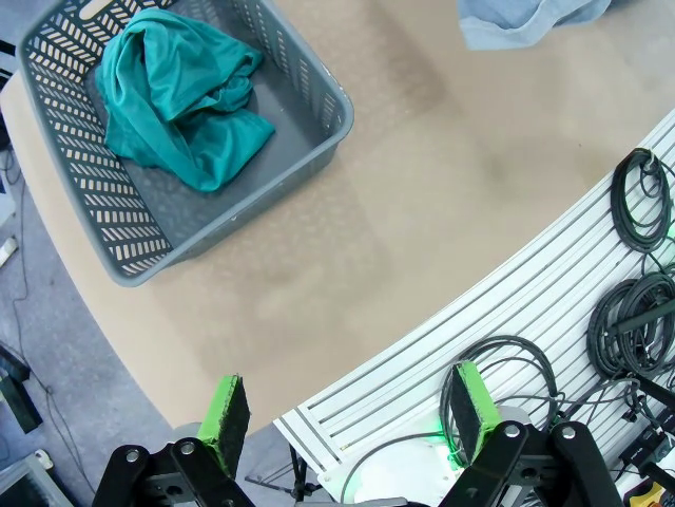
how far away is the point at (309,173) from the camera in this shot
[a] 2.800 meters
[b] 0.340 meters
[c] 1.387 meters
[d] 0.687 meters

[b]

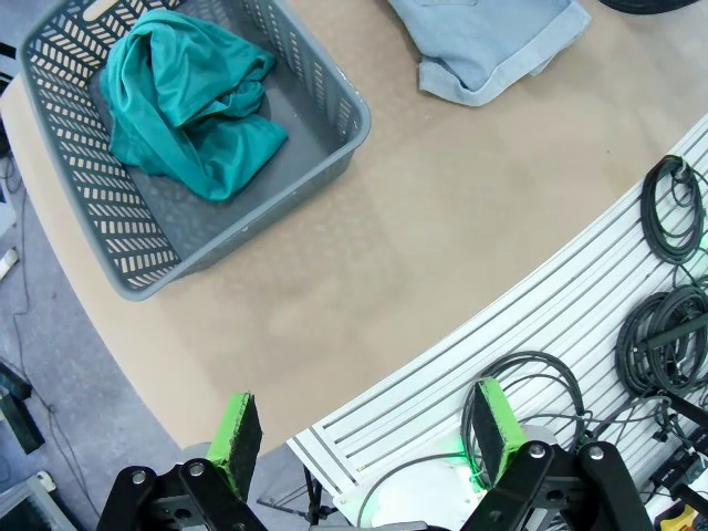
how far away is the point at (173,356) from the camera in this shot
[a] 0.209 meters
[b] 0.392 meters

[b]

